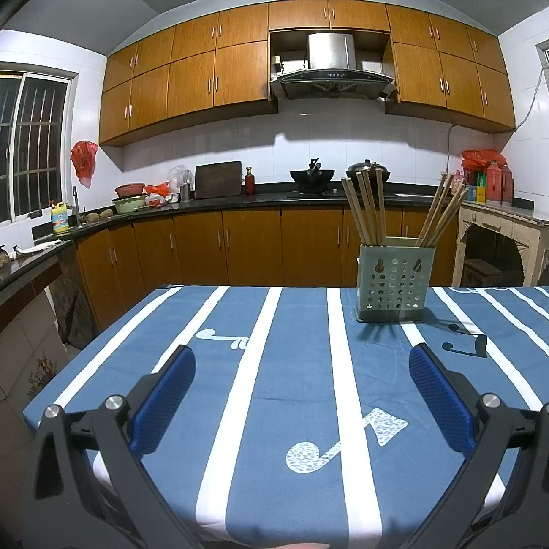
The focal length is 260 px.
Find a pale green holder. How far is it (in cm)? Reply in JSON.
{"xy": [394, 273], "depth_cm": 41.7}
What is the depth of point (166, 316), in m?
0.471
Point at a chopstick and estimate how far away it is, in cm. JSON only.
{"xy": [347, 183], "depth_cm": 33.5}
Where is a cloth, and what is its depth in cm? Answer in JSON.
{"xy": [253, 466], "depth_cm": 19.8}
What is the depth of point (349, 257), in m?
1.619
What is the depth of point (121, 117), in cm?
149.0
